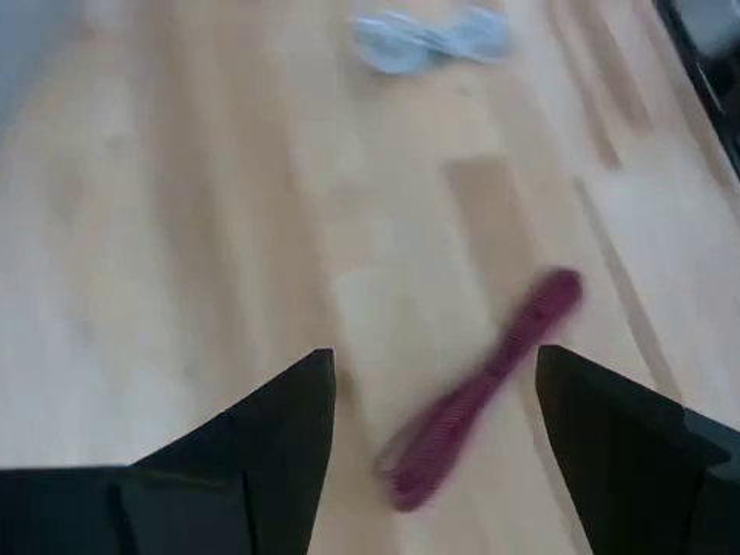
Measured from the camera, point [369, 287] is 28 cm away.
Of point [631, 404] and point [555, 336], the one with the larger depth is point [555, 336].
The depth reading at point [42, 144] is 27 cm.
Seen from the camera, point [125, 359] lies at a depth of 25 cm.
